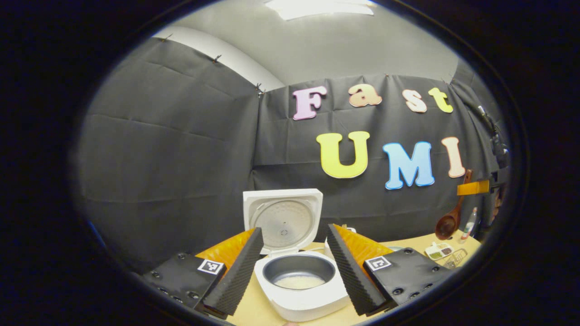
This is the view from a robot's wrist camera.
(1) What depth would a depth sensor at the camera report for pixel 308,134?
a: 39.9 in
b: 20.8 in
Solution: a
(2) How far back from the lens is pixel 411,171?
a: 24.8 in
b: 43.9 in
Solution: a
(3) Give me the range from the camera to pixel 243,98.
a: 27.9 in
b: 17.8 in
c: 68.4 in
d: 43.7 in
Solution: d
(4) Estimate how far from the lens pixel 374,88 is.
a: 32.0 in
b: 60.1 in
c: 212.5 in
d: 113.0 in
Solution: a
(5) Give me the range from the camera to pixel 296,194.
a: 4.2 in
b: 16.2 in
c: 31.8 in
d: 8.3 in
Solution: b
